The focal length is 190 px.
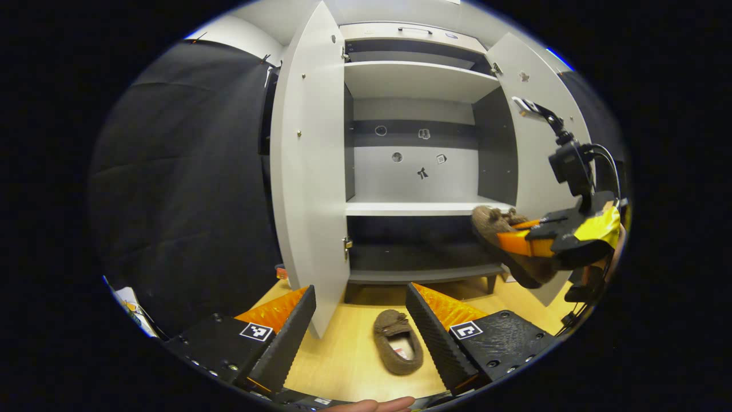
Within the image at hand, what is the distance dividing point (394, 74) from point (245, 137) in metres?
0.711

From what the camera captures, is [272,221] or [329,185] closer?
[329,185]

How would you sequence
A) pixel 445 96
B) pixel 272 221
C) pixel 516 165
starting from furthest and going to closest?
pixel 272 221, pixel 445 96, pixel 516 165

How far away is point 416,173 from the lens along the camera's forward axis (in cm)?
62.2

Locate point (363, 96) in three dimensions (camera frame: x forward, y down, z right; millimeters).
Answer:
(553, -469, -6)

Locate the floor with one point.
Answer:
[349,355]

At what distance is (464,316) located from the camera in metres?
0.081

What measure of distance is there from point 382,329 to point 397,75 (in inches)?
29.51

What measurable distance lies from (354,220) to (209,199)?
63.4cm

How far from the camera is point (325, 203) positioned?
0.282m

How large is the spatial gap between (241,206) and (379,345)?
815 mm

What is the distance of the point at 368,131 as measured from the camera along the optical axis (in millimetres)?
601

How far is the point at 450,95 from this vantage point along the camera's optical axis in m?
0.492

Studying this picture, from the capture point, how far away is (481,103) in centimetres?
46.2

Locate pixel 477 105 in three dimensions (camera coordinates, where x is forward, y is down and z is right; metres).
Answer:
(0.493, -0.453, 0.429)

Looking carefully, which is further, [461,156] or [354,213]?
[461,156]

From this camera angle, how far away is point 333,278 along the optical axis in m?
0.314

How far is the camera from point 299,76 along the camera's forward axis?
0.155 meters
